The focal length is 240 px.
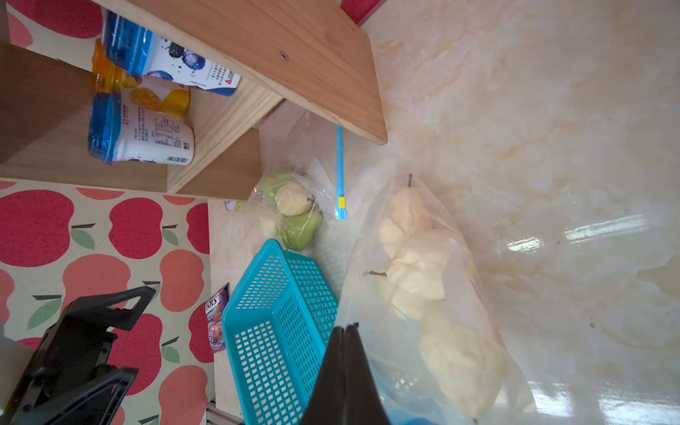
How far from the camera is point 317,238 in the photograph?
19.19 inches

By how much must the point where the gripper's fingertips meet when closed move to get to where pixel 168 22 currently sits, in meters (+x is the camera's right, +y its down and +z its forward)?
(-0.122, -0.170, 0.071)

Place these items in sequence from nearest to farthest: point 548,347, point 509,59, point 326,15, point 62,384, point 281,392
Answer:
point 62,384, point 548,347, point 509,59, point 326,15, point 281,392

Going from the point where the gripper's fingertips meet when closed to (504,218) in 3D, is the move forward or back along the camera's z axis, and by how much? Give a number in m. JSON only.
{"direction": "forward", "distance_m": 0.192}

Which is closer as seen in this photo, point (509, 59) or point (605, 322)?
point (605, 322)

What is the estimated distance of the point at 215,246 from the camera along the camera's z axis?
79.2cm

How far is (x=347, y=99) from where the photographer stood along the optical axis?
0.331 meters

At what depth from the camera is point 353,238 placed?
0.427m

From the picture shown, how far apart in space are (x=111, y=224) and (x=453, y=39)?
3.179 ft

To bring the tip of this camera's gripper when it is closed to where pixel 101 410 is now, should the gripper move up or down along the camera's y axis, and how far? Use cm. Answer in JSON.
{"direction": "down", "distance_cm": 12.5}

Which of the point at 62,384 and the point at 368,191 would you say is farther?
the point at 368,191

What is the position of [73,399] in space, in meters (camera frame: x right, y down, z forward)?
(-0.223, 0.150, 0.198)

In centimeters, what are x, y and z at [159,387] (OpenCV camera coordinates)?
(-53.3, 49.8, 69.6)

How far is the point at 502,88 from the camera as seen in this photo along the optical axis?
11.78 inches

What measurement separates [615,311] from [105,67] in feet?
2.201

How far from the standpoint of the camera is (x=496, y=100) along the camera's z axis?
0.303 m

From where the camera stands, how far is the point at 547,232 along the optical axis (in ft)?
0.857

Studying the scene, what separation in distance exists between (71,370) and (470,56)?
1.821 ft

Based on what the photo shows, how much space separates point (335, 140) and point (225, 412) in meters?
0.776

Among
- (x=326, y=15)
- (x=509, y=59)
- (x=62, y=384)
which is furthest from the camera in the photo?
(x=326, y=15)

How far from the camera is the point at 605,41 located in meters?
0.244

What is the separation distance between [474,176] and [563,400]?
238 mm

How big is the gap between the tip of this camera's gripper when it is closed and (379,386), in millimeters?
203

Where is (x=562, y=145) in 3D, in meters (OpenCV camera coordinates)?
(0.241, -0.061, 0.259)

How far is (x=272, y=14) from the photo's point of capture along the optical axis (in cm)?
25.3

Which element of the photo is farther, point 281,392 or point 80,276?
point 80,276
